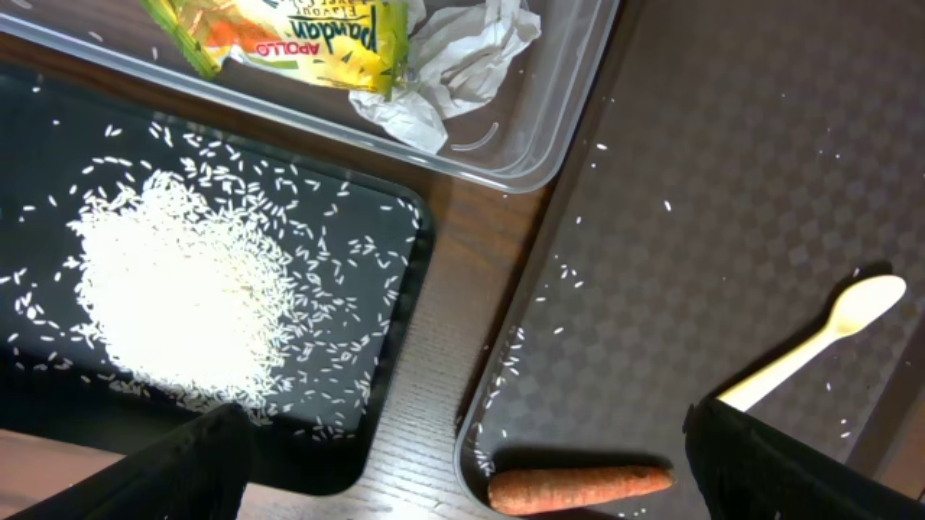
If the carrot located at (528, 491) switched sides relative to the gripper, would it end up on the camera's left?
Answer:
yes
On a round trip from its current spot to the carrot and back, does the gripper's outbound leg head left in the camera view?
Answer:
no
